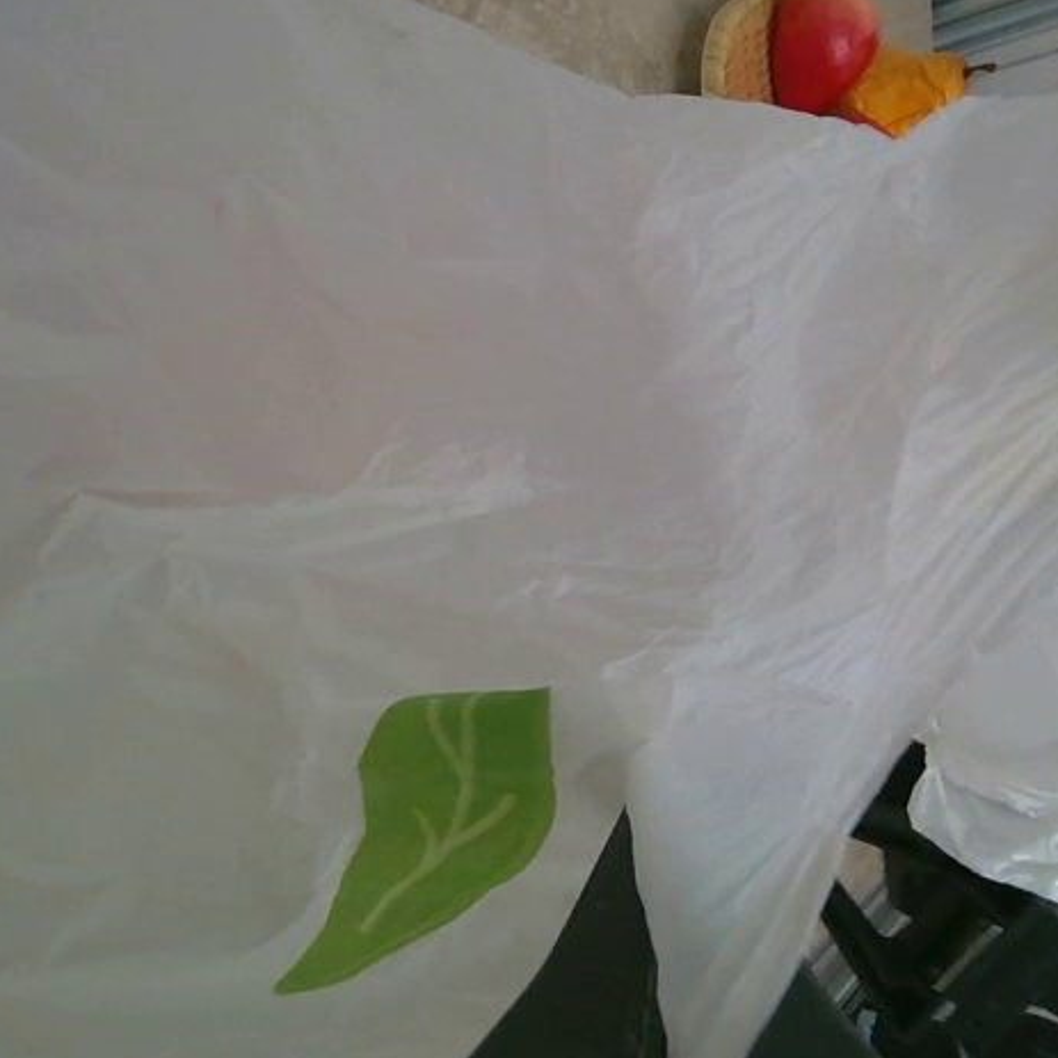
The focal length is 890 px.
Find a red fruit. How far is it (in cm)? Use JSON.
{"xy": [826, 21], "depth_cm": 45.2}
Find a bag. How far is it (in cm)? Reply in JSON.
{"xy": [481, 451], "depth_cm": 24.7}
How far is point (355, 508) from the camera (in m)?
0.239
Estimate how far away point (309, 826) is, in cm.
22.0
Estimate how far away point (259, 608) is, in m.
0.218
